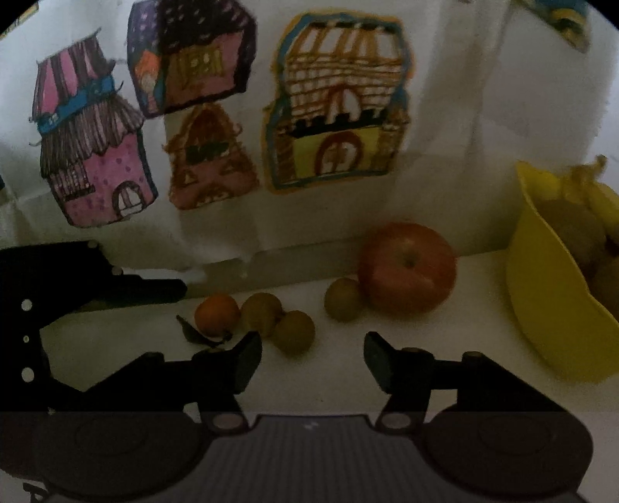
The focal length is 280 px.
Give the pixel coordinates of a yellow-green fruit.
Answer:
(293, 331)

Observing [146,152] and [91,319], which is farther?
[91,319]

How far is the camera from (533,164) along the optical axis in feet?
0.658

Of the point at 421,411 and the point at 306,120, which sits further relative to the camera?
the point at 306,120

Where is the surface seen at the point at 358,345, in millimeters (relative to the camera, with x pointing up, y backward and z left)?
(-55, -195, -33)

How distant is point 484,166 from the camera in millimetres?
193

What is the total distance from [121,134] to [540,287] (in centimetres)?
27.7

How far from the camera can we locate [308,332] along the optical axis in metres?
0.179

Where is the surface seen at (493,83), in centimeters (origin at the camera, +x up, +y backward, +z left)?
(12.9, -13.8, -12.7)

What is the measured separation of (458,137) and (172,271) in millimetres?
223

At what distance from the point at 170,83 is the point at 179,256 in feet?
0.361

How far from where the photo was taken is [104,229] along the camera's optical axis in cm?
14.7

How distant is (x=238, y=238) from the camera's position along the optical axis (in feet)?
0.596

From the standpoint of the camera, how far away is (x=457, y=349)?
0.193m

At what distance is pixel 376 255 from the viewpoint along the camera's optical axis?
7.59 inches

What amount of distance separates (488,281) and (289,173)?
0.210 m

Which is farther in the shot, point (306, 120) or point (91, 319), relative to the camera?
point (91, 319)

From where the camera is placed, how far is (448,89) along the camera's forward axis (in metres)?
0.139
